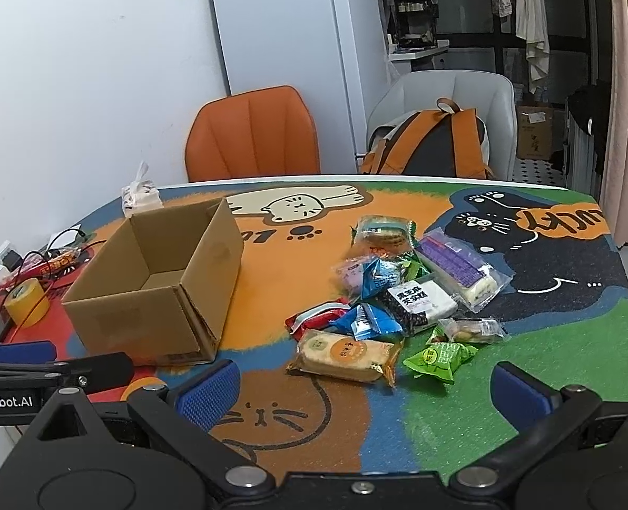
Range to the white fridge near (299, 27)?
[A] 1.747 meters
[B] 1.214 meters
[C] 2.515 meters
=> B
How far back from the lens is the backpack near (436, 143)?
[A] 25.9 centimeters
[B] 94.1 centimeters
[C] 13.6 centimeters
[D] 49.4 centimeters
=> B
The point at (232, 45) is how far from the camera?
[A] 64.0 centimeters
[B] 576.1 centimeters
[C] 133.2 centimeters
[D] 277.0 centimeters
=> C
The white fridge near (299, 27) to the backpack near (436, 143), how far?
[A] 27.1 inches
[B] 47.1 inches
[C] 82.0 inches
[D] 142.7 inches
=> A
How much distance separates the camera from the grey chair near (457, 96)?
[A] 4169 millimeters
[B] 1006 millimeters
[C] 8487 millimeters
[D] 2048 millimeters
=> B
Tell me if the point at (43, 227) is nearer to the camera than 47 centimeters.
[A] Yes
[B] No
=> B
